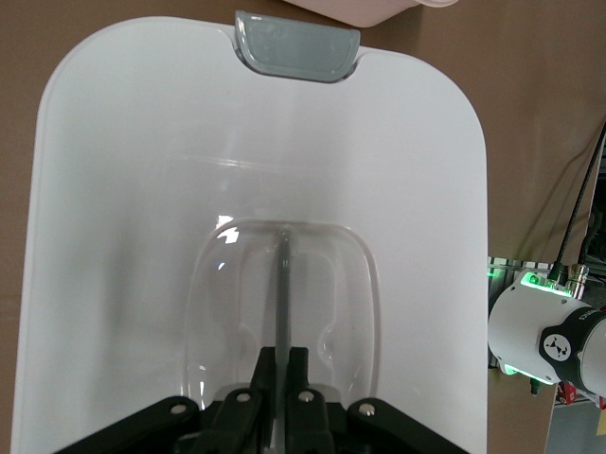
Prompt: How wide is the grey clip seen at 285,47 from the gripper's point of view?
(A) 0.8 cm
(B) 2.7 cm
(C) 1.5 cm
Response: B

